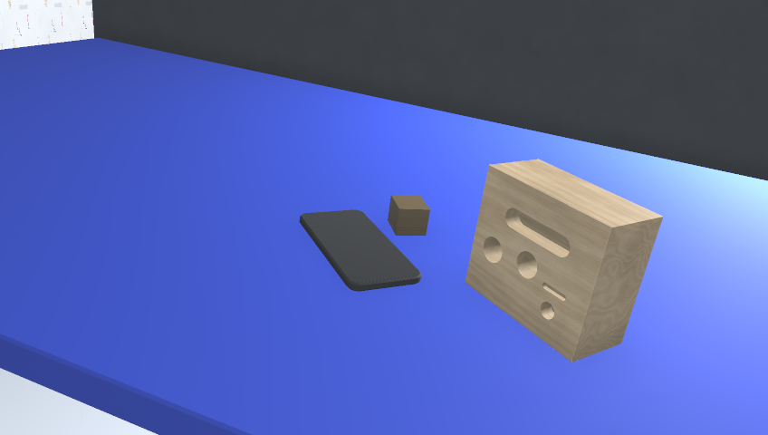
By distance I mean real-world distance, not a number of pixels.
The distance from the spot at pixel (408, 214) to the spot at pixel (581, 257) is 22cm.
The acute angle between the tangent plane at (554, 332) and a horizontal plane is 90 deg.
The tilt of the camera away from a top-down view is 66 deg.
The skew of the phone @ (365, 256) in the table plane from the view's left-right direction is 65 deg.
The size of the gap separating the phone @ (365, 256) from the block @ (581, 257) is 4cm.
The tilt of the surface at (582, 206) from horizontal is 0 deg.
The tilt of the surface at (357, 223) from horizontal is 0 deg.
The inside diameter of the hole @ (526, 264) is 2cm.
